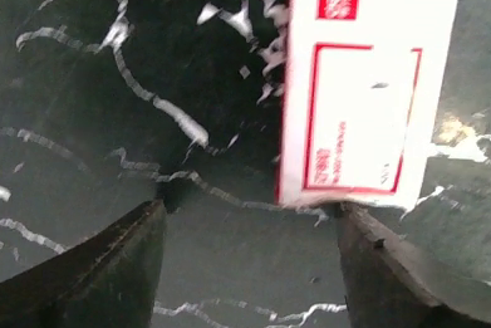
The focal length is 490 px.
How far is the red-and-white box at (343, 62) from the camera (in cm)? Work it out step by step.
Real size: about 3.8 cm
Edge pixels: (288, 59), (444, 68)
Apparent size = sqrt((444 - 288)^2 + (68 - 59)^2) = 156 px
Distance = focal length * real size / apparent size = 490 * 3.8 / 156 = 11.9 cm
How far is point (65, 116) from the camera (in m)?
0.144
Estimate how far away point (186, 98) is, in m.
0.140
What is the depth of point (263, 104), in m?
0.139
